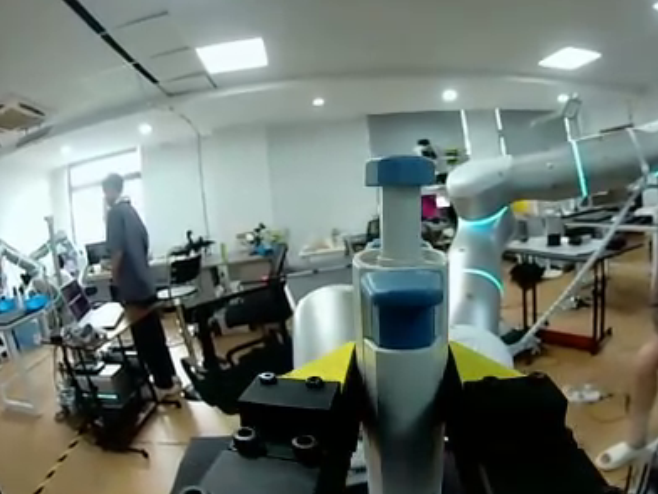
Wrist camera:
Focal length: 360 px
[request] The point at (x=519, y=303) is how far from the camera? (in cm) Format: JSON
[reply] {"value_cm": 320.4}
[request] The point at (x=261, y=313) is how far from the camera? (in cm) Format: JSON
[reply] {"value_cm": 256.6}
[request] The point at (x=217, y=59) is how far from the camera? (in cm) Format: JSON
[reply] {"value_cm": 272.6}
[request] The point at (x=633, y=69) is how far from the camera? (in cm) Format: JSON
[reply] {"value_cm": 319.0}
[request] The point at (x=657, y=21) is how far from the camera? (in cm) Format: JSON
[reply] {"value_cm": 173.3}
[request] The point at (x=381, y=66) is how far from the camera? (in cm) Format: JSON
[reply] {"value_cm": 349.5}
